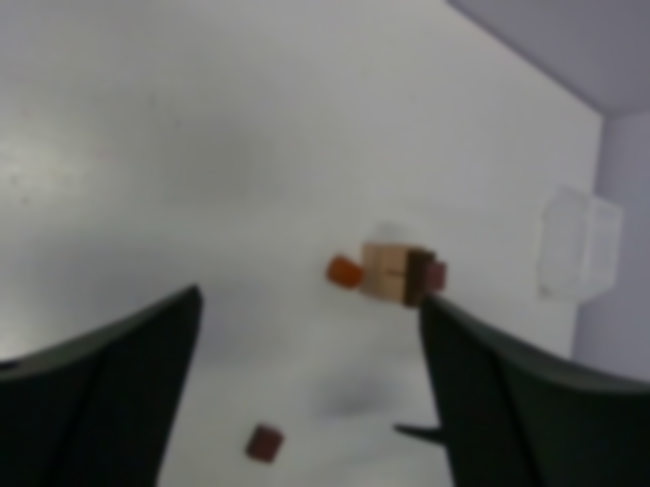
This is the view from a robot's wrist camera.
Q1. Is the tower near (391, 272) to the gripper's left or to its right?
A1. Right

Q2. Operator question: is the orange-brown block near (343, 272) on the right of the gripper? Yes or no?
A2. Yes

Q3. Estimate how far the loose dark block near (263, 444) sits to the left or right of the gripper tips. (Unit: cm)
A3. Left 5.7 centimeters

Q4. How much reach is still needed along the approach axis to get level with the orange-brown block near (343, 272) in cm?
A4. 17.3 centimeters

